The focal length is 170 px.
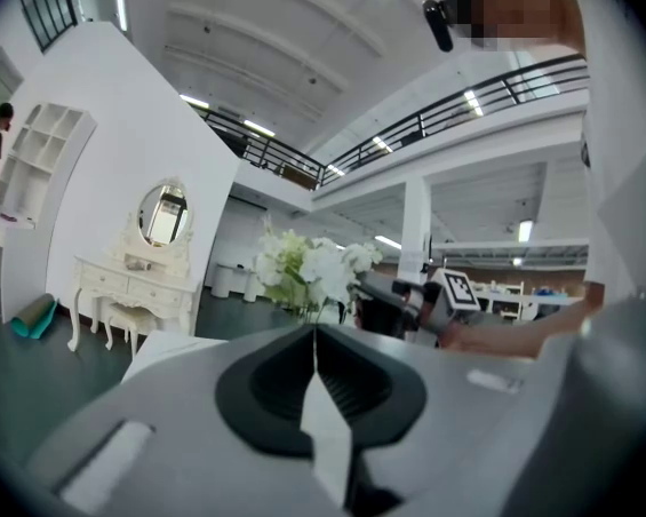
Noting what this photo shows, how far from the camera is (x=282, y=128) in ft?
17.719

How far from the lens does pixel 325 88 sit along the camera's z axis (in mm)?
3705

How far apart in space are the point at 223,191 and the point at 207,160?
35.8 cm

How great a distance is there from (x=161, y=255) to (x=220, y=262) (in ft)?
8.826

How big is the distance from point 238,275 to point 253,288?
514 mm

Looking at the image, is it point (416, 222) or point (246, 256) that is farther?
point (246, 256)

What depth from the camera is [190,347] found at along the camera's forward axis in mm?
471

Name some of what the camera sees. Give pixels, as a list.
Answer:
- flowers [303, 270]

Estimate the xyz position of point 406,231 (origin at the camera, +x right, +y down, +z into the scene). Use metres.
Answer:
(0.942, -0.291, 1.838)

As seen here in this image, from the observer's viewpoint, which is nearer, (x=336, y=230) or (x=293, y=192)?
(x=293, y=192)

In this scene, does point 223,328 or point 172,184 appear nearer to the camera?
point 172,184

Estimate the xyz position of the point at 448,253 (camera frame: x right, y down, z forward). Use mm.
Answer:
(1587, -40, 1936)

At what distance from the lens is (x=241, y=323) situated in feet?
8.595

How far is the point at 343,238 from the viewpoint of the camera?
17.663 ft

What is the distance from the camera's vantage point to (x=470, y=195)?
2.384 m

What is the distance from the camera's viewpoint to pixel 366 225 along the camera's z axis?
4.787 metres

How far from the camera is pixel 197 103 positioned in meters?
3.569

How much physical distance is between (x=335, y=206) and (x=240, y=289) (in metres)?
3.022
